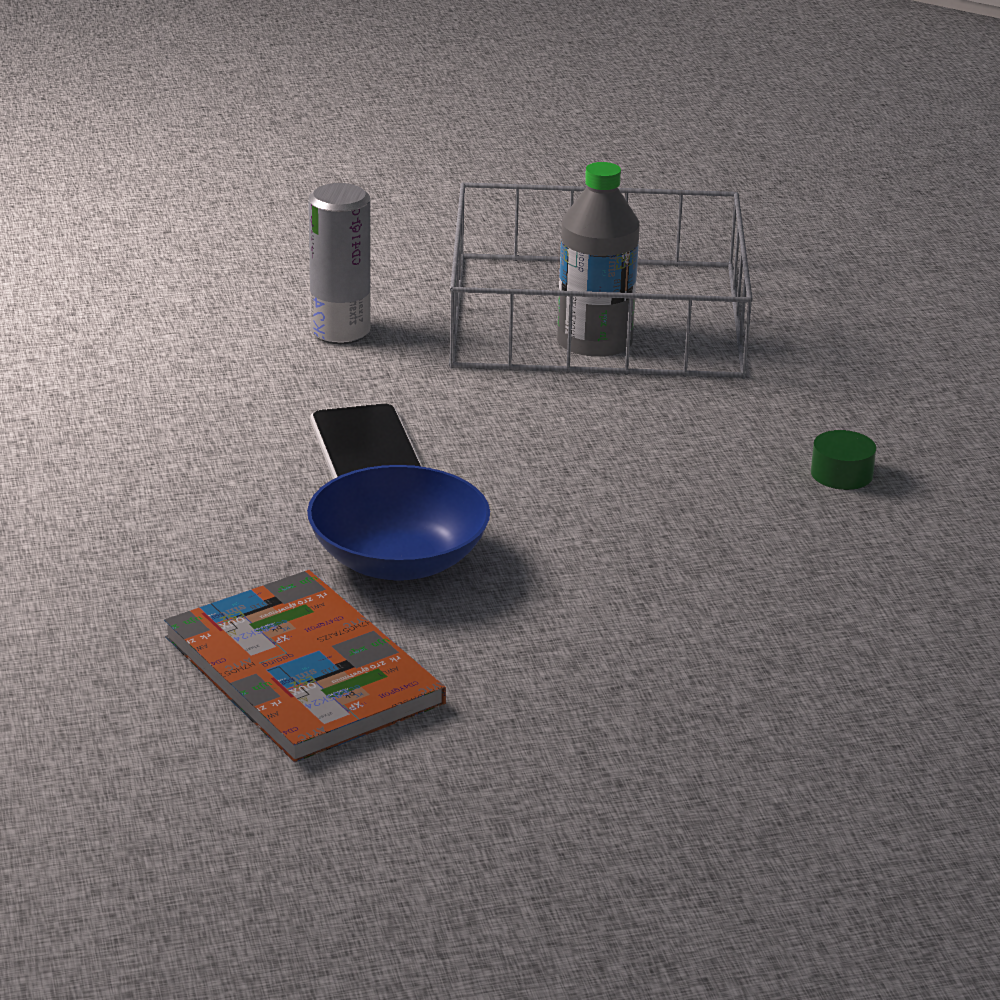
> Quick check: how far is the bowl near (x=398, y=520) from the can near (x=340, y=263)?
0.3 m
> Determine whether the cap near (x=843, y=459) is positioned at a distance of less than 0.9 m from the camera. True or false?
false
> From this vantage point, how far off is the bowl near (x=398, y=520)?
1.9 m
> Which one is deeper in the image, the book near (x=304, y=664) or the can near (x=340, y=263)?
the can
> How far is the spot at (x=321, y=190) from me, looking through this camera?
2.1 m
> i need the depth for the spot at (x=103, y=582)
1.9 m
